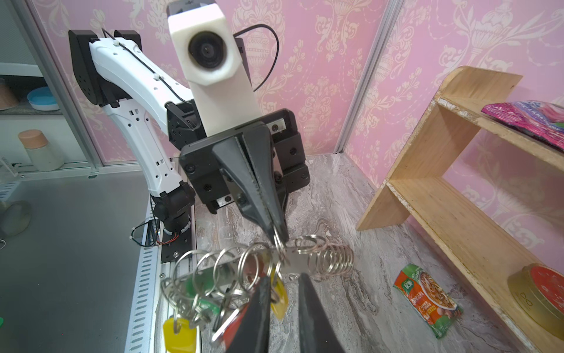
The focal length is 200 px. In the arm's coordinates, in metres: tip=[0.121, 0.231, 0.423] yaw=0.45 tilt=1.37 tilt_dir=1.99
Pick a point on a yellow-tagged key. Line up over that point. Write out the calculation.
Yellow-tagged key: pixel (279, 310)
Spot straight below the gripper: below the picture
Offset right in the picture ~ 0.006 m
Offset up in the picture ~ 0.006 m
Picture right, in the arm's axes = (cos(yaw), sin(yaw)) = (cos(0.45), sin(0.45)) = (0.900, 0.435)
Picture up, in the arm's axes = (-sin(yaw), cos(yaw)) = (-0.435, 0.900)
Move = offset right * picture right + offset up * picture up = 0.006 * (0.900, 0.435) + 0.006 * (-0.435, 0.900) = (0.003, 0.008) m
New position = tip + move = (0.121, 0.231) + (0.003, 0.008) = (0.124, 0.239) m
Distance to move = sqrt(0.003**2 + 0.008**2) = 0.009 m
Lined up before moving (within 0.02 m)? 0.009 < 0.02, so yes
